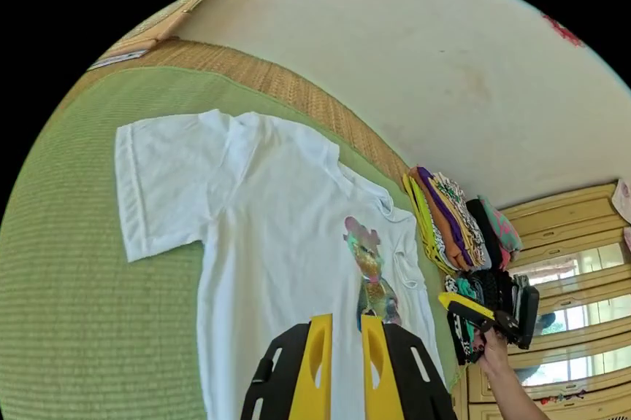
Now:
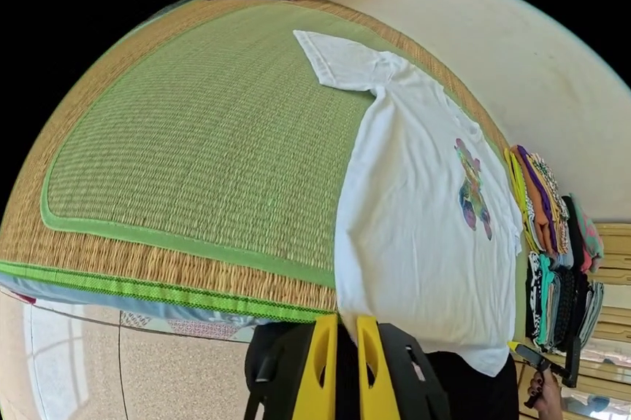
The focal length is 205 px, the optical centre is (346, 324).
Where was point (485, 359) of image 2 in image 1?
out of view
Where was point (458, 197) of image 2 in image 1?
[355, 323]
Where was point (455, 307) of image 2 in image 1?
out of view
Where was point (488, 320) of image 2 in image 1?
hidden
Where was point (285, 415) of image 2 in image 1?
on the gripper
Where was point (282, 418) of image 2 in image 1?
on the gripper
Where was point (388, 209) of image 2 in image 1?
out of view
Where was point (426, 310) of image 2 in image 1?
out of view
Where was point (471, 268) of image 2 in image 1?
hidden
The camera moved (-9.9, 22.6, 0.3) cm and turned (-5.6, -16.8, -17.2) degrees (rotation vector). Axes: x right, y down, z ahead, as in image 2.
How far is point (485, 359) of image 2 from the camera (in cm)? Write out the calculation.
Same point in image 1: out of view, so can't triangulate
Depth ≈ 40.4 cm
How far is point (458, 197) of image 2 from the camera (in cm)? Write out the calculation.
Same point in image 1: (355, 323)
Lens distortion: too large to triangulate
Depth ≈ 31.2 cm
